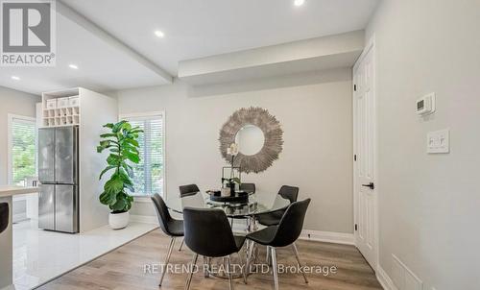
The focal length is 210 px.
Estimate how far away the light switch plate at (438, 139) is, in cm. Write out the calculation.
Edges: (437, 130), (437, 153)
Actual size ≈ 14.0 cm
Size in the image = 153 − 130 = 23 px
Depth = focal length × actual size / size in the image = 210 × 14.0 / 23 = 127.8 cm
